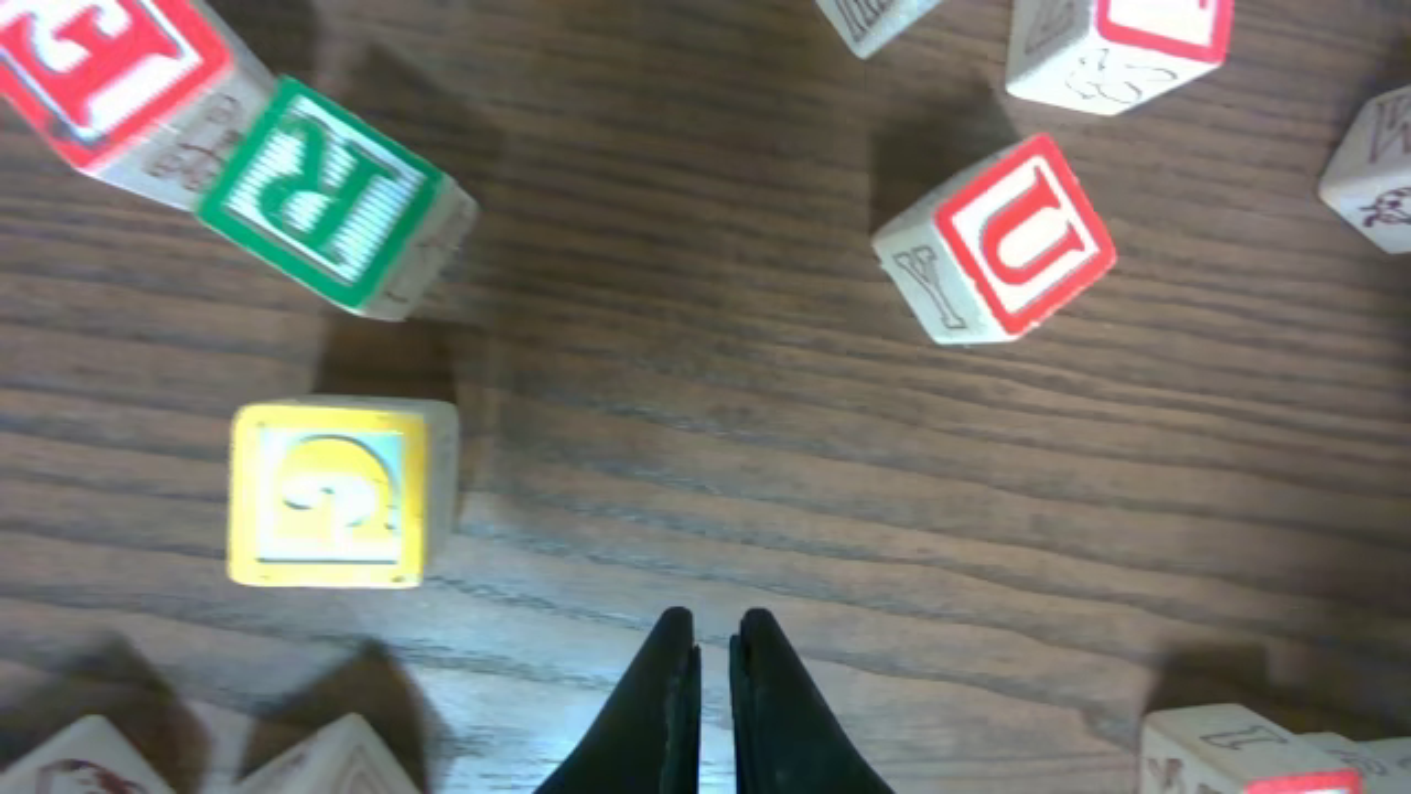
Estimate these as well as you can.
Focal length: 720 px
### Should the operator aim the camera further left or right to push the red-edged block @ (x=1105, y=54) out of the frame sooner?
Left.

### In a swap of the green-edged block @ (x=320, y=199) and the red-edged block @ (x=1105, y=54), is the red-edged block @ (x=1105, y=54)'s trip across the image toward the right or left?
Left.

